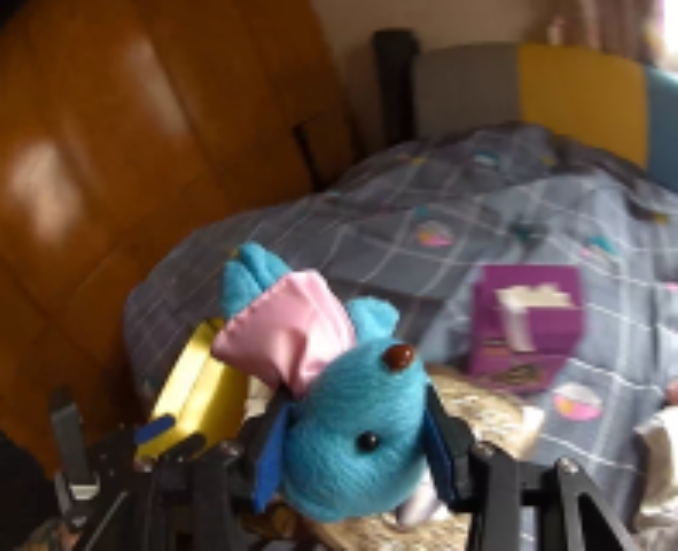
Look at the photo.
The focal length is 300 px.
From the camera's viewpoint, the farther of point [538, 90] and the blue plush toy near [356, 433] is point [538, 90].
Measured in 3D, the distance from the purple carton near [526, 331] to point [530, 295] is 2.7cm.
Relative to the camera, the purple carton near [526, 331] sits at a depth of 19.5cm.
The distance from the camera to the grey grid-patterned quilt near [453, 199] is 50.1cm.
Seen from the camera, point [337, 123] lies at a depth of 129.8cm.
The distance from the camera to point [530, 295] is 19.7cm.
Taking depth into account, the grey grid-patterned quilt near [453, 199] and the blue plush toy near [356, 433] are 49.6cm apart.
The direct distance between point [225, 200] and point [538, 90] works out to 108.9cm.
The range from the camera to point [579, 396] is 23.0cm.
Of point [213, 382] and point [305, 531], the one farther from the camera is point [213, 382].
